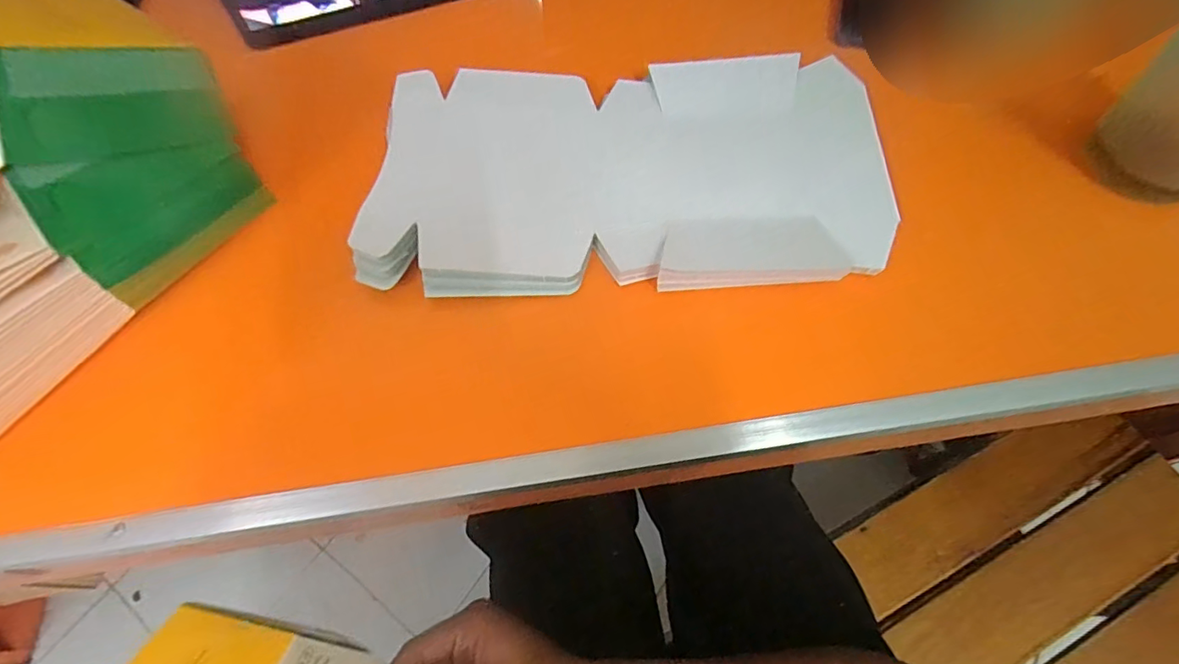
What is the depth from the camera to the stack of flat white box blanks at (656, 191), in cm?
34.6
